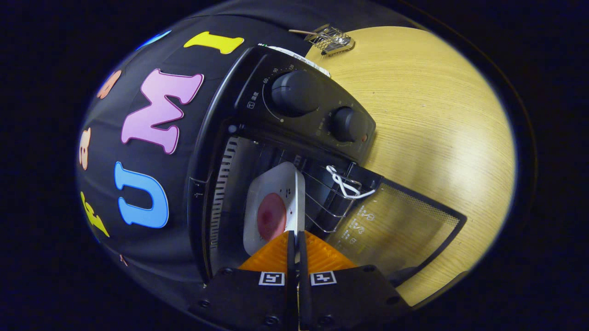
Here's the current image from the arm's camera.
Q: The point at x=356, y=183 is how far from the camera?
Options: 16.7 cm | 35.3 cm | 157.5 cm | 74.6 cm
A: 16.7 cm
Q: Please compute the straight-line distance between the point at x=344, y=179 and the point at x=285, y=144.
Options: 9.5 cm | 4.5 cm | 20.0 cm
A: 9.5 cm
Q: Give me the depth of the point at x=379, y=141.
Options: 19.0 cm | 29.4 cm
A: 19.0 cm
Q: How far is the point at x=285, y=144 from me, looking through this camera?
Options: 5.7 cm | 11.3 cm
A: 11.3 cm
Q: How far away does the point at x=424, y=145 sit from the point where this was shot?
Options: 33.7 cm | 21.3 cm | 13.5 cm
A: 13.5 cm
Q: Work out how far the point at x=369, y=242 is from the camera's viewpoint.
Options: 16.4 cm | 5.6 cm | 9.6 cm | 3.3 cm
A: 16.4 cm
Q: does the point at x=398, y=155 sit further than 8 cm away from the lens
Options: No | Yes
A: Yes
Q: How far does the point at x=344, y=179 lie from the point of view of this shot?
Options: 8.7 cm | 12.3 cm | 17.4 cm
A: 17.4 cm
